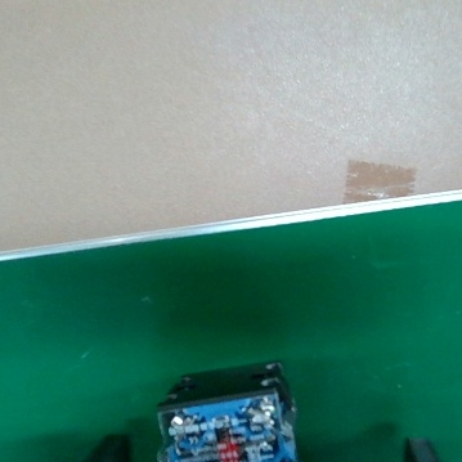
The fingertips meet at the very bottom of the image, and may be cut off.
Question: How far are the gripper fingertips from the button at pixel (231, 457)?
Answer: 0.043m.

